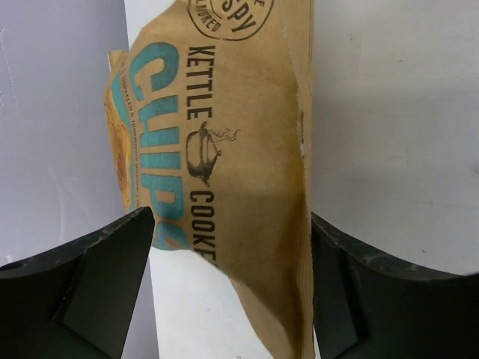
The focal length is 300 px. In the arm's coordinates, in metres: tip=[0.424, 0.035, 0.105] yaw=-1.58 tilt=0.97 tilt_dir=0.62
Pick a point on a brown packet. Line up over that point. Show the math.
Brown packet: pixel (208, 93)
Spot straight below the gripper: (223, 215)
Gap right in the image ≈ 0.006 m (measured parallel to the ground, though from here the point appears left of the landing spot)
Gap up in the image ≈ 0.058 m
Image right, in the arm's axes = (cos(yaw), sin(yaw)) = (cos(-1.58), sin(-1.58)) = (-0.009, -1.000)
Image up, in the arm's axes = (-sin(yaw), cos(yaw)) = (1.000, -0.009)
Move = gap right · image right + gap up · image up = 0.006 · (-0.009, -1.000) + 0.058 · (1.000, -0.009) = (0.058, -0.007) m
Target = tip + move = (0.424, 0.035) + (0.058, -0.007) = (0.482, 0.028) m
Distance to move = √(0.058² + (-0.007)²) = 0.058 m
Lined up before moving (within 0.02 m)? 0.058 ≥ 0.02, so no
